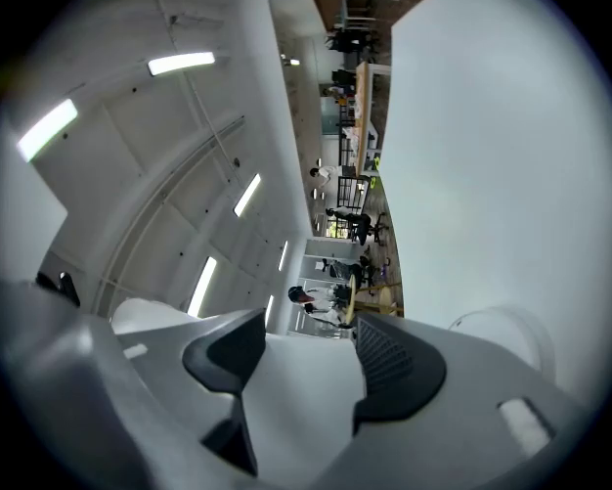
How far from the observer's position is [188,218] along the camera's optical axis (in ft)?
6.91

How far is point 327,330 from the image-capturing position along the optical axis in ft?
15.25

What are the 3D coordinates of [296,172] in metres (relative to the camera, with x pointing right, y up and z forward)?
(-0.267, 2.038, 3.875)

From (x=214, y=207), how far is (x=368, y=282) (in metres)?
3.41

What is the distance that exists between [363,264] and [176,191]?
3708 millimetres

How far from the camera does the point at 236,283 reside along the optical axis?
12.282ft

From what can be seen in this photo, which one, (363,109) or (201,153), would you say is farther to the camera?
(201,153)

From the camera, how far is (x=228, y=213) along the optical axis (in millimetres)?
3159

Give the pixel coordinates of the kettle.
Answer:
(302,409)

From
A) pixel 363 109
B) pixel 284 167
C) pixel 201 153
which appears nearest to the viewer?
pixel 363 109

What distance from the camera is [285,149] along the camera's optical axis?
328.8cm

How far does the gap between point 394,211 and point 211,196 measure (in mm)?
3154

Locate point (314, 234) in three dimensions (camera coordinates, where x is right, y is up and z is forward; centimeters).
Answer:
(32.1, 41.6, 565.0)

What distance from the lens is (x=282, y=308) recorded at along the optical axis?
5.08 metres

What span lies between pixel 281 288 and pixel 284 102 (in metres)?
5.53

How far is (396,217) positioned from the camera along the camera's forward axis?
0.39 meters

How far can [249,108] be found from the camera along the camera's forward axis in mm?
2424

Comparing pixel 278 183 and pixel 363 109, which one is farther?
pixel 278 183
